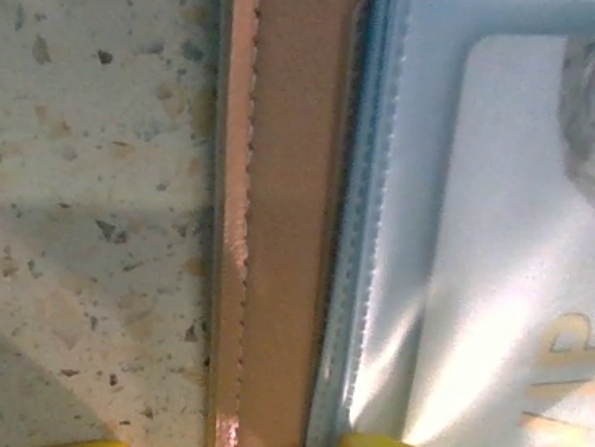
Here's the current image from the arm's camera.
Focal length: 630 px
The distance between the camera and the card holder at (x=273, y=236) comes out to 3 in.
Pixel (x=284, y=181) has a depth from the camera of 3 in.
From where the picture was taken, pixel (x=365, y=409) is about 4 in away.
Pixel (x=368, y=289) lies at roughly 3 in from the camera.
